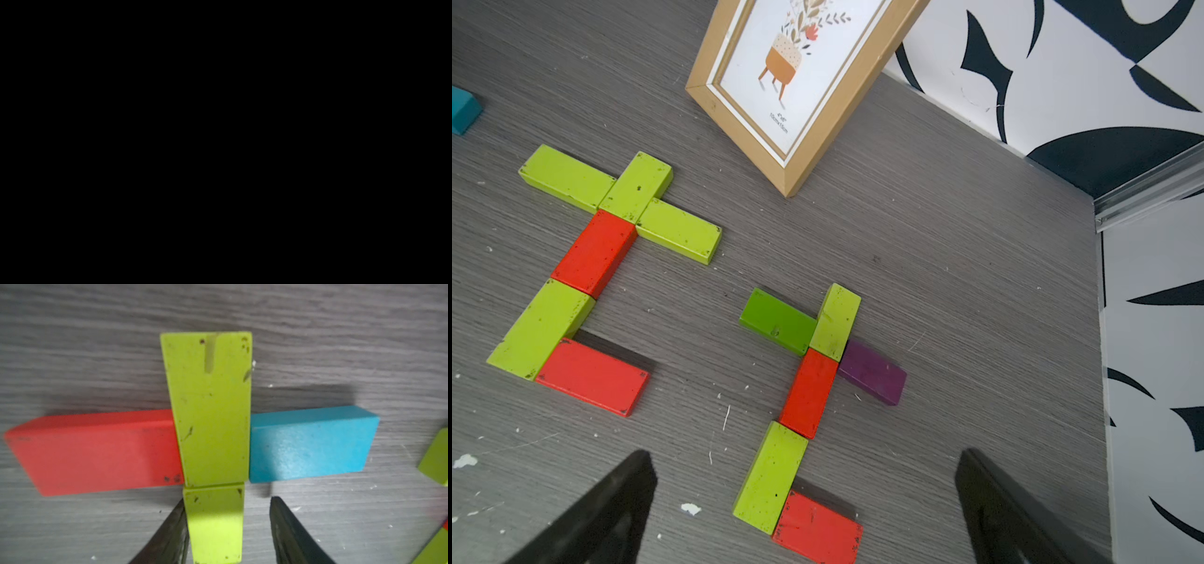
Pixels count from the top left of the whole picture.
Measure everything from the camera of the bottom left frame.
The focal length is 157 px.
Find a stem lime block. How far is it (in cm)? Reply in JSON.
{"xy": [215, 524], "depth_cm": 8.2}
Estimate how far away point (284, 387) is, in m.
0.07
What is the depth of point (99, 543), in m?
0.10
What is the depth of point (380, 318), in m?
0.07
